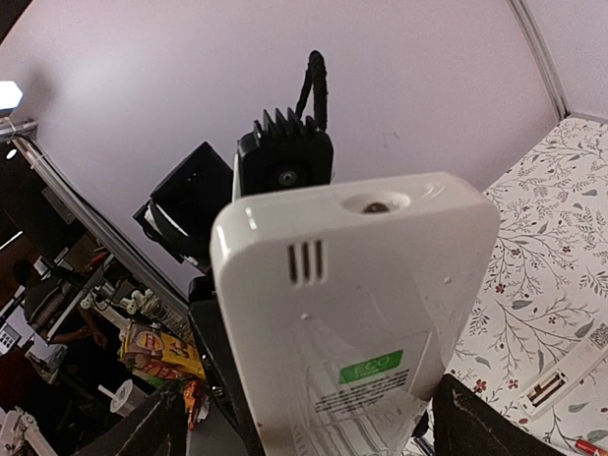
Give me the range from the camera to the spot at pixel column 272, row 85. (in centimeters) Number only. 57.4
What's the camera depth reading for the spot at pixel column 132, row 337? (in centimeters) Number only. 66.1
Estimate the camera's range to the spot at pixel column 591, row 152. (in centimeters) Number only. 48.5
Distance of the spot at pixel column 231, row 157 from the lens? (in centimeters) Number only. 61.7
